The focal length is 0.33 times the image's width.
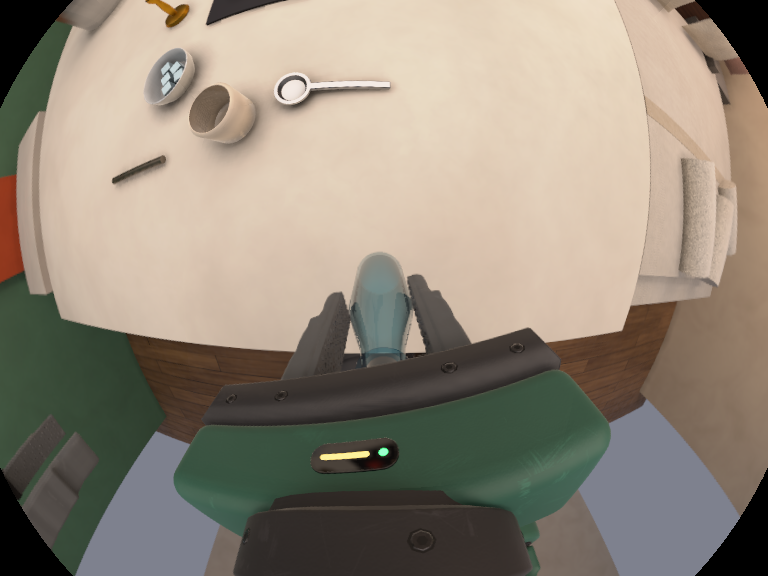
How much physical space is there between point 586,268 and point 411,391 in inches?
20.24

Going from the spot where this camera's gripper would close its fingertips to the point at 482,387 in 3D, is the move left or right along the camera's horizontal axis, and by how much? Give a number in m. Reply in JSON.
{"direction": "right", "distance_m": 0.028}

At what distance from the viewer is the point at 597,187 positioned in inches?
13.20

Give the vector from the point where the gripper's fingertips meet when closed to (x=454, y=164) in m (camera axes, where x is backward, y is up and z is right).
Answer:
(-0.145, 0.186, 0.106)

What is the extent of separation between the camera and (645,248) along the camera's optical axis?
559 mm

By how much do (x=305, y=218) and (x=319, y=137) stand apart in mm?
122

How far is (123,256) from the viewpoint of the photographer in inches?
13.86

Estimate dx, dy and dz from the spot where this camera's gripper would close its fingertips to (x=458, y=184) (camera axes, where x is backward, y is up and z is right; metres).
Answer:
(-0.156, 0.159, 0.113)

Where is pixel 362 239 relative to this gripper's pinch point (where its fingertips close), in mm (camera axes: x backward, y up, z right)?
(-181, 78, -27)

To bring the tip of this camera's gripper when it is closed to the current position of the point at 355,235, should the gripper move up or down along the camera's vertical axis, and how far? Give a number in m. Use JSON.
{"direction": "up", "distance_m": 0.084}

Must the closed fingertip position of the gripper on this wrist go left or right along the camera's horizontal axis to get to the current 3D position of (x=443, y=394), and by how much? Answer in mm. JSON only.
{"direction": "right", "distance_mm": 19}

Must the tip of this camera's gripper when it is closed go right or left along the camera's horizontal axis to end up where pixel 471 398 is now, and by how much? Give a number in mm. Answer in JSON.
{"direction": "right", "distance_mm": 25}

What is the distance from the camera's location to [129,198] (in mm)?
312

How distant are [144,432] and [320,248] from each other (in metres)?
2.524

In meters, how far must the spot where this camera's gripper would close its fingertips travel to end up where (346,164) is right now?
0.236

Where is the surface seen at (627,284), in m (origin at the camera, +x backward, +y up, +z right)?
(-0.406, 0.008, 0.571)

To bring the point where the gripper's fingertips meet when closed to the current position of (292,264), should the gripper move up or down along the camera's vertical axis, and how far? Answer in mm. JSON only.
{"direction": "up", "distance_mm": 44}

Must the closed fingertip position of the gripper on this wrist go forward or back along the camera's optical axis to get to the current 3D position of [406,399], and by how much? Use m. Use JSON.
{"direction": "back", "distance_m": 0.127}

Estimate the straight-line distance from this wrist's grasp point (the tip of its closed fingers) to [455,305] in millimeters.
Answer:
253

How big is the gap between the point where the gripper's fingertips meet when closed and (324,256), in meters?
0.213
